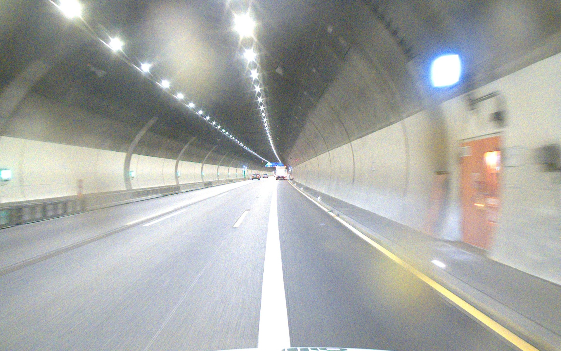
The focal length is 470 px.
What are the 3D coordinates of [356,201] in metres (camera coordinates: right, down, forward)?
(3.34, 1.28, 21.99)

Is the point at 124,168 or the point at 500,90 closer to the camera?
the point at 500,90

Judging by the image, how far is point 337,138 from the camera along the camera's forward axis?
2803 centimetres

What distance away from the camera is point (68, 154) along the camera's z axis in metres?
28.9

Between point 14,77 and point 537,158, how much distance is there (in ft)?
65.8

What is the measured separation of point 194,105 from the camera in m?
43.7

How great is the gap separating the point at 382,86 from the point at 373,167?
5.30 meters

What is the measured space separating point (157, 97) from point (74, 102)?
985 cm

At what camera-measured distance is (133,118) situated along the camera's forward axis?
3591 cm

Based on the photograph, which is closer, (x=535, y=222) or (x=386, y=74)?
(x=535, y=222)

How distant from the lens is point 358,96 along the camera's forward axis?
18.5 m

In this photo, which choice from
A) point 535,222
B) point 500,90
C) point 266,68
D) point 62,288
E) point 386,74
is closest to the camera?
point 62,288

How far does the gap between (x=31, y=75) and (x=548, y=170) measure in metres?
20.8

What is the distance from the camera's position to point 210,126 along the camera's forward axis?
198 feet

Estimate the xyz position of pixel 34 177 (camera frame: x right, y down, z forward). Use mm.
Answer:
(-13294, 272, 25021)

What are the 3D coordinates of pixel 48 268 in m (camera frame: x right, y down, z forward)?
(-3.77, 1.46, 7.53)

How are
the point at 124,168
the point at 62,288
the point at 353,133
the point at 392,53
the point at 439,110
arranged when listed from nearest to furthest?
the point at 62,288, the point at 439,110, the point at 392,53, the point at 353,133, the point at 124,168

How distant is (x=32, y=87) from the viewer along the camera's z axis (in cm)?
2157

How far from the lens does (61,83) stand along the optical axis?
23313 mm

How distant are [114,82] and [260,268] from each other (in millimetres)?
22993

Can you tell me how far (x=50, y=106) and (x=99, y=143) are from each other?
358 inches

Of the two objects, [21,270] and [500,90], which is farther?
[500,90]

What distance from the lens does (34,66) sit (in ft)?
67.0
